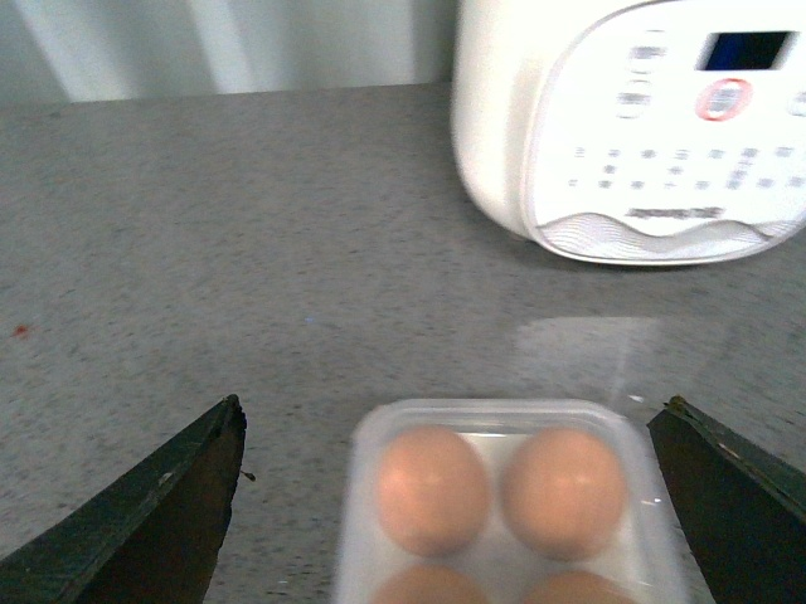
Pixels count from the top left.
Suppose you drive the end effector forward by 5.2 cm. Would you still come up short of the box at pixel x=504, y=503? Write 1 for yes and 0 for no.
0
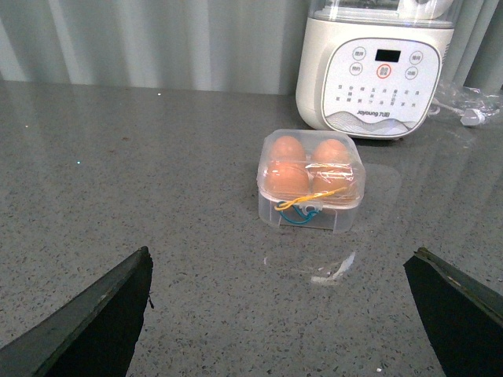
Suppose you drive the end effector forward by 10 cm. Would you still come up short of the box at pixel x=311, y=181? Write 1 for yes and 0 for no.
1
